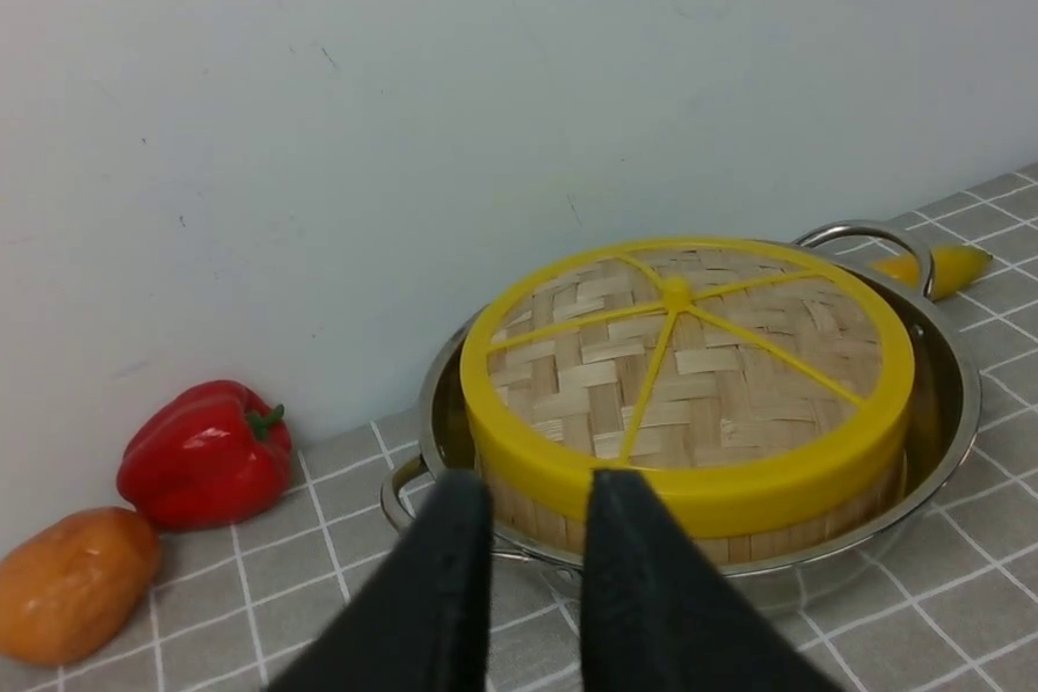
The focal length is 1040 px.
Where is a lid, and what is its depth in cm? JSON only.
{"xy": [760, 427], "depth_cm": 45.3}
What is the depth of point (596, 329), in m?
0.514
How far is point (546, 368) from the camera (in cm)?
50.2
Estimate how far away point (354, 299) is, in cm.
63.4
